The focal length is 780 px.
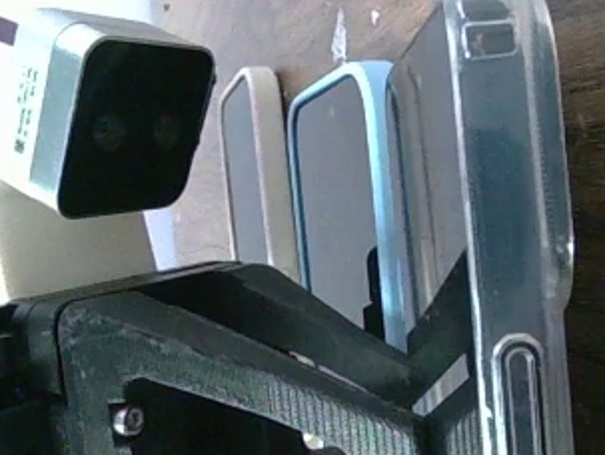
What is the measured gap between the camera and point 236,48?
382mm

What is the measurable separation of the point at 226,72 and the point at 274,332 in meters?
0.24

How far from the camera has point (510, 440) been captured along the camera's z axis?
0.302 ft

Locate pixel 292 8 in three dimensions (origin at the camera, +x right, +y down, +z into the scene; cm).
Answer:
(-0.3, -7.9, 28.4)

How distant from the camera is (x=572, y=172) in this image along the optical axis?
13.2 centimetres

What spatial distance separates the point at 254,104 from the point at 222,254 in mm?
186

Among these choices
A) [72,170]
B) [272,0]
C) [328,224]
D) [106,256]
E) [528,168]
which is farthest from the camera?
[272,0]

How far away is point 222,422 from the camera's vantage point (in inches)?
7.30

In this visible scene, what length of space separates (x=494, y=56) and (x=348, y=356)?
4.14 inches

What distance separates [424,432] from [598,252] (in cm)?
4.8

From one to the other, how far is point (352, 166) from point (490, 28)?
0.365 feet

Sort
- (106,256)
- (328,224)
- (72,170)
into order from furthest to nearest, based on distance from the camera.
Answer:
(328,224) → (106,256) → (72,170)

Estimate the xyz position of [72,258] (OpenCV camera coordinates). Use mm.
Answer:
(-59, 8, 204)

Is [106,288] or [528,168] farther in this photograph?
[106,288]

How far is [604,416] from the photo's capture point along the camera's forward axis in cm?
12.9

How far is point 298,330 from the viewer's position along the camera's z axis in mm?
194

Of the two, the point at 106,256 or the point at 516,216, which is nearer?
the point at 516,216

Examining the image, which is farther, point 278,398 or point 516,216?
point 278,398

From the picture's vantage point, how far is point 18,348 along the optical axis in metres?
0.17

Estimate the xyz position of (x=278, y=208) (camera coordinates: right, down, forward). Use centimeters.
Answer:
(-0.9, -0.7, 30.2)

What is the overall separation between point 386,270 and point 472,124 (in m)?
0.09

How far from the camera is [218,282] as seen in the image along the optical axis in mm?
207

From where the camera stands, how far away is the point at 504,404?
0.09 metres
